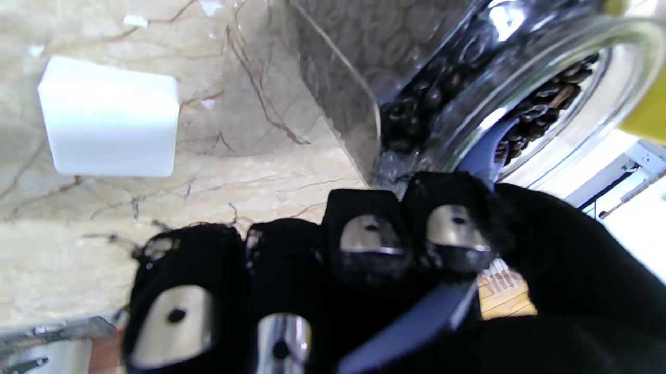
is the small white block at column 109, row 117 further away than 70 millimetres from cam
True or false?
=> true
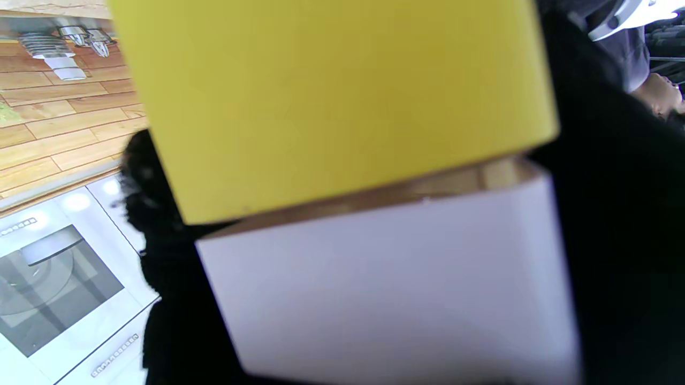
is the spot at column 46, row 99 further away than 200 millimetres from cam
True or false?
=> true
